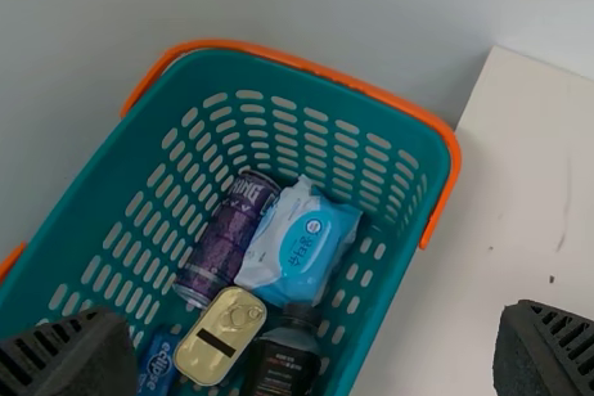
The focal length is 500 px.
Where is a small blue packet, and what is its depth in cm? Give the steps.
Location: (302, 237)
Edges: (260, 224), (335, 267)
Size in the image = sqrt((335 - 260)^2 + (267 - 224)^2) = 86 px
Actual size: about 9.7 cm
Distance = focal length * actual size / size in the image = 500 * 9.7 / 86 = 56.4 cm
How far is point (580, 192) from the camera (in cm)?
46.1
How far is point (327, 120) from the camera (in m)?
0.468
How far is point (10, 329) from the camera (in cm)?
37.5
